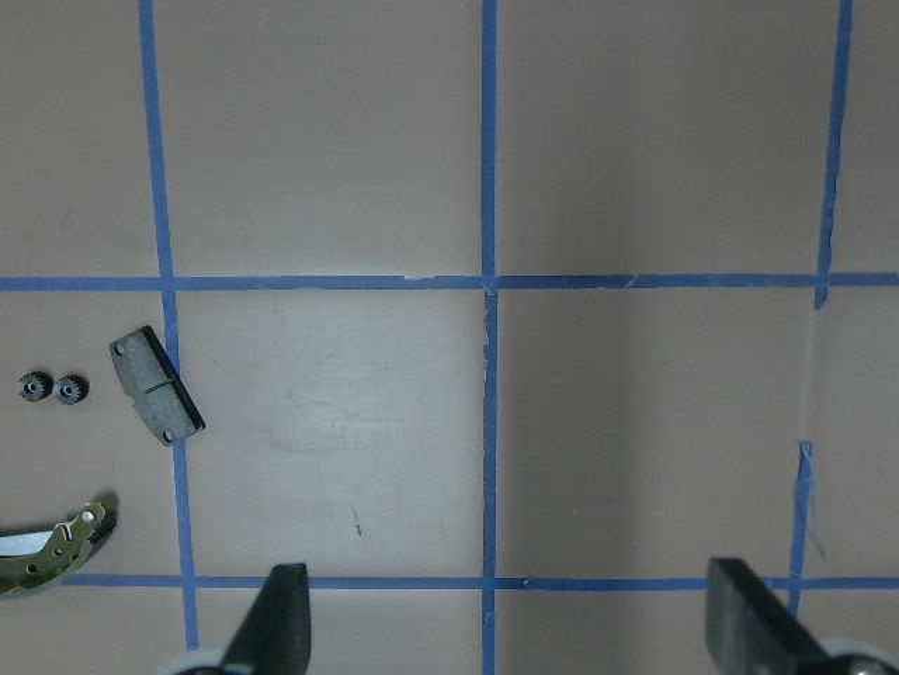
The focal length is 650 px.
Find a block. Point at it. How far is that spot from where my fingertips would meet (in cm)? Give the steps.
Where the fingertips would meet: at (503, 574), depth ≈ 16.0 cm
Block: at (155, 402), depth ≈ 49.1 cm
Forward = object depth - fingertip depth = 49.1 - 16.0 = 33.1 cm
Right of the fingertips ≈ -23.7 cm
Down from the fingertips ≈ -1.0 cm
Distance = sqrt(forward^2 + right^2 + down^2) = sqrt(33.1^2 + (-23.7)^2 + (-1.0)^2) = 40.7 cm
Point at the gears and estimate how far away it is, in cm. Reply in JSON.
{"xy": [49, 387], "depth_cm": 49.9}
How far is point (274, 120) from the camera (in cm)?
46.6
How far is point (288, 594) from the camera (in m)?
0.129
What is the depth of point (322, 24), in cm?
45.5
